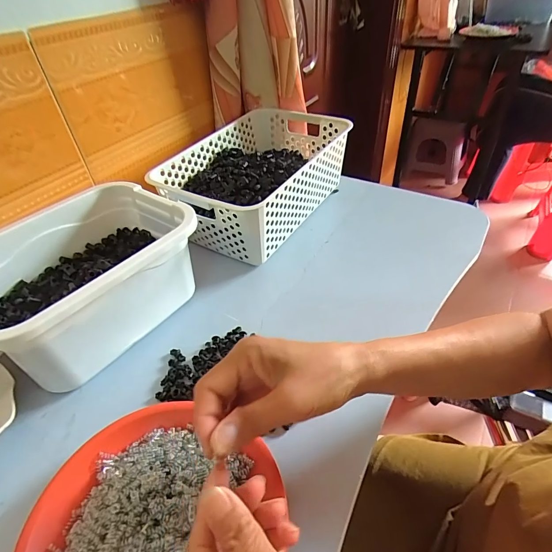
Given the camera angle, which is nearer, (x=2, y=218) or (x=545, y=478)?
(x=545, y=478)

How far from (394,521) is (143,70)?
672 mm

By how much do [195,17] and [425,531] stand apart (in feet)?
2.461

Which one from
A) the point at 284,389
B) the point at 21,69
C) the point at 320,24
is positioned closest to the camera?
the point at 284,389

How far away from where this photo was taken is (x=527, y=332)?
313 millimetres

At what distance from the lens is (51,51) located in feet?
1.326

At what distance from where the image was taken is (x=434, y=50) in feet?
4.186

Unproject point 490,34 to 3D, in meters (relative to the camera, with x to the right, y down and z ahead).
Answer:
(0.721, -0.813, 1.191)

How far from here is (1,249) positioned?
0.412m

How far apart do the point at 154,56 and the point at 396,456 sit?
0.633 meters

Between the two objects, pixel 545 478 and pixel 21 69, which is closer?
pixel 545 478

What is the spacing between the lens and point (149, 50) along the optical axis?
49.7 centimetres

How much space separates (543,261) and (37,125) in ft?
5.380

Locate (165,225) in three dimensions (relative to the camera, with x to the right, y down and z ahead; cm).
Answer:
(-14.5, -6.6, 46.7)

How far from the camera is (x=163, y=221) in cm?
46.6

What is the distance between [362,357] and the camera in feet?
0.854

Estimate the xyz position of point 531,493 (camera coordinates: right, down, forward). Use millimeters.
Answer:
(206, 176, 286)

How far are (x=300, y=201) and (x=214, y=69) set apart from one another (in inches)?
10.41

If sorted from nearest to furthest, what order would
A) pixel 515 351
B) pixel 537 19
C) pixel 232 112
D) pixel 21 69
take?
pixel 515 351
pixel 21 69
pixel 232 112
pixel 537 19

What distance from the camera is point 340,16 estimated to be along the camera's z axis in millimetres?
1146

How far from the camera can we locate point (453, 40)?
124.5cm

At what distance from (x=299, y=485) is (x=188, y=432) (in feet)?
0.360

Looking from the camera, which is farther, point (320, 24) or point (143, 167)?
point (320, 24)
